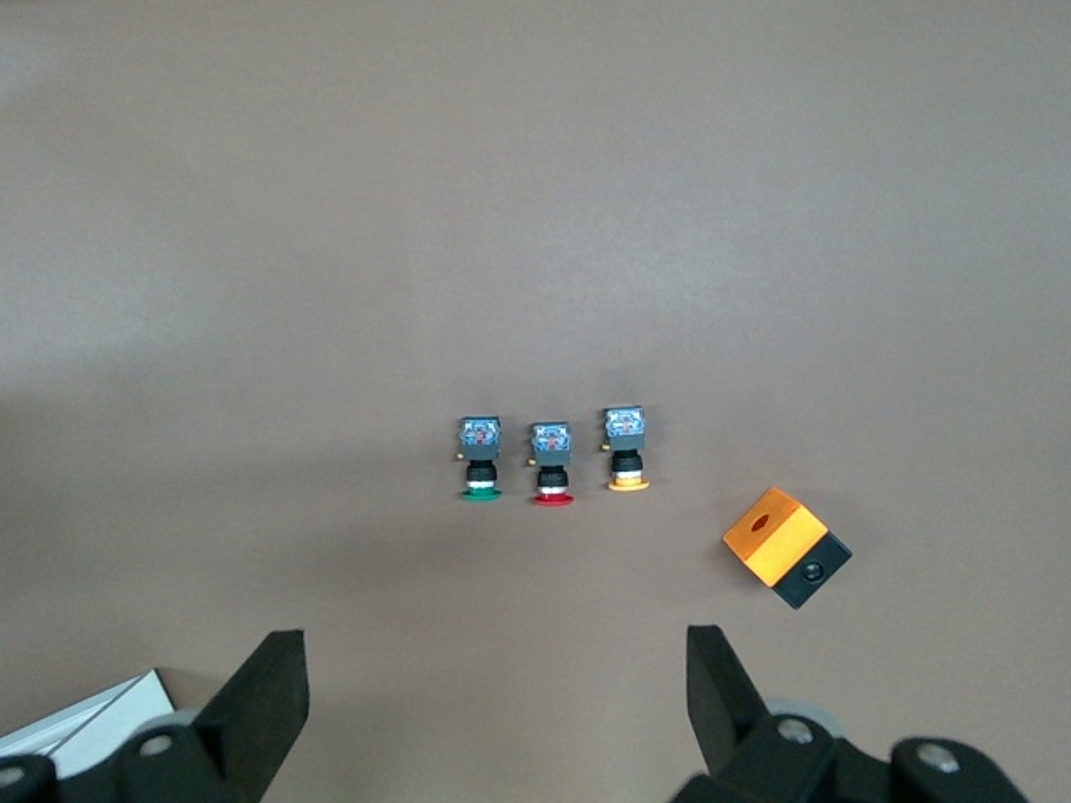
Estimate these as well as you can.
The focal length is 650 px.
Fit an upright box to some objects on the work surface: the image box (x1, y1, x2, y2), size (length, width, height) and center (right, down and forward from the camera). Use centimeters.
1. orange and black box: [723, 487, 852, 609], [7.3, 7.2, 7.9], [22.7, 13.0, 59.8] cm

